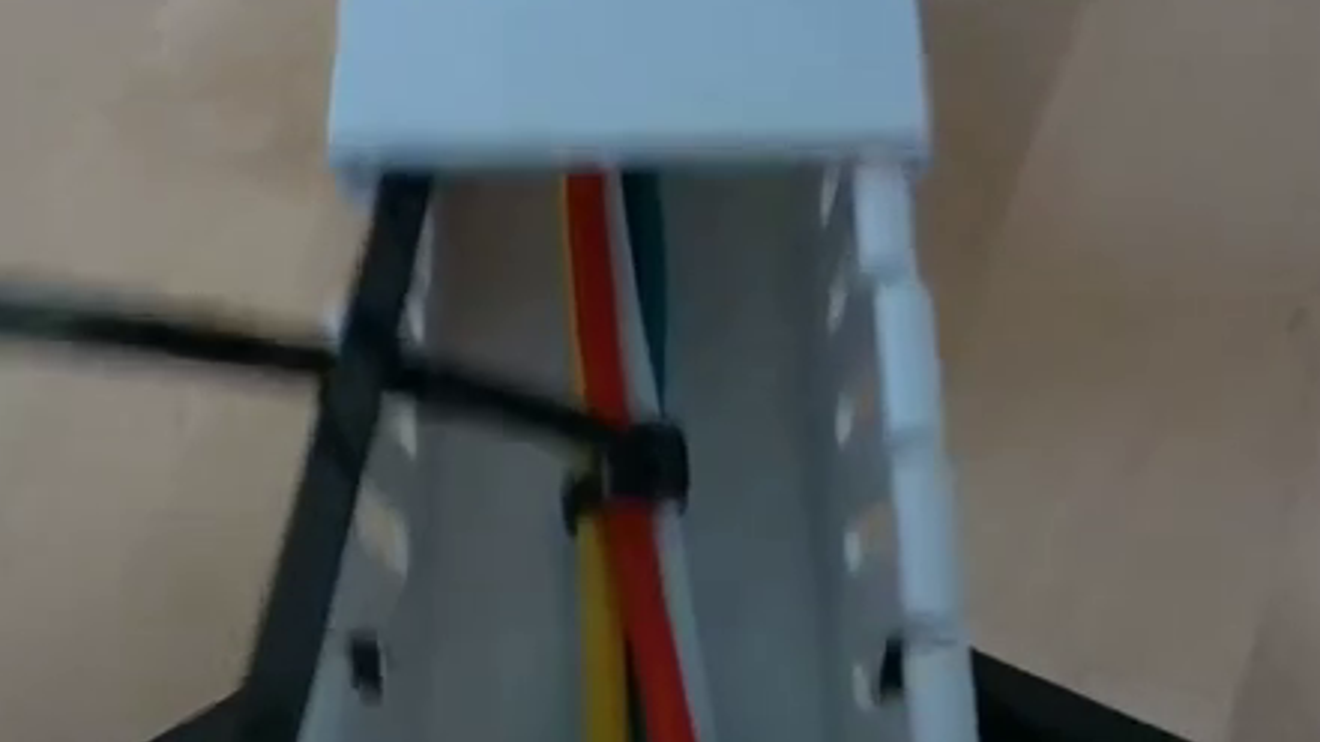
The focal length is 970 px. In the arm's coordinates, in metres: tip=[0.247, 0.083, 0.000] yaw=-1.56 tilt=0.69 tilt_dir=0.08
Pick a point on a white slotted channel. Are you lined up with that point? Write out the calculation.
White slotted channel: pixel (908, 617)
Where the gripper would land if it went straight down: (647, 674)
Offset right in the image ~ 0.021 m
Offset up in the image ~ 0.000 m
Image right, in the arm's axes = (cos(yaw), sin(yaw)) = (cos(-1.56), sin(-1.56)) = (0.011, -1.000)
Image up, in the arm's axes = (-sin(yaw), cos(yaw)) = (1.000, 0.011)
Move = offset right * image right + offset up * image up = 0.021 * (0.011, -1.000) + 0.000 * (1.000, 0.011) = (0.000, -0.021) m
Goal = tip + move = (0.247, 0.083) + (0.000, -0.021) = (0.247, 0.062) m
Distance to move = sqrt(0.000**2 + (-0.021)**2) = 0.021 m
Lined up (within 0.02 m)? 0.021 >= 0.02, so no
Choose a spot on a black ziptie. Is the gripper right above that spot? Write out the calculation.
Black ziptie: pixel (624, 471)
Where the gripper would land if it went straight down: (647, 674)
Offset right in the image ~ -0.003 m
Offset up in the image ~ 0.020 m
Image right, in the arm's axes = (cos(yaw), sin(yaw)) = (cos(-1.56), sin(-1.56)) = (0.011, -1.000)
Image up, in the arm's axes = (-sin(yaw), cos(yaw)) = (1.000, 0.011)
Move = offset right * image right + offset up * image up = -0.003 * (0.011, -1.000) + 0.020 * (1.000, 0.011) = (0.020, 0.003) m
Goal = tip + move = (0.247, 0.083) + (0.020, 0.003) = (0.267, 0.086) m
Distance to move = sqrt(0.020**2 + 0.003**2) = 0.02022 m
Lined up (within 0.02 m)? 0.02022 >= 0.02, so no
